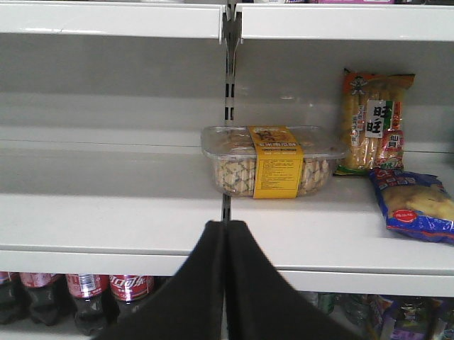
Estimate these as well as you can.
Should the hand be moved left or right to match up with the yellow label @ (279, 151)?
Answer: I'd say right.
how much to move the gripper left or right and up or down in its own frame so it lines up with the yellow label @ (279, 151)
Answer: Move 87 mm to the right and 114 mm down.
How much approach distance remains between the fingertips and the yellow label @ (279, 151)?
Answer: 414 mm along the approach axis.
